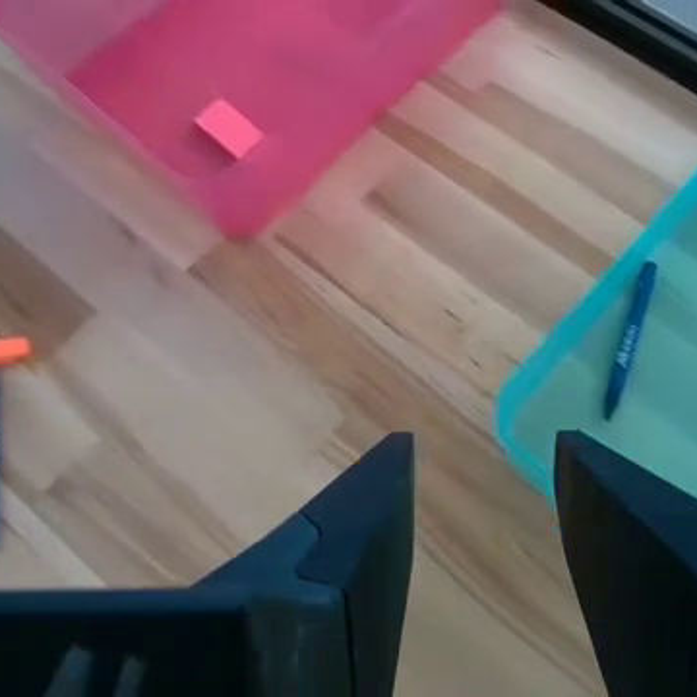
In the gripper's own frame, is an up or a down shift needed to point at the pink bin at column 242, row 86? Up
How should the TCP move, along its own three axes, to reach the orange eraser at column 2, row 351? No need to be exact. Left by 0.23m; down by 0.06m; forward by 0.20m
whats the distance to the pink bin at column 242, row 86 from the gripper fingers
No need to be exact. About 0.35m
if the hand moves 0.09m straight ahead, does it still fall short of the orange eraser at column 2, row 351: Yes
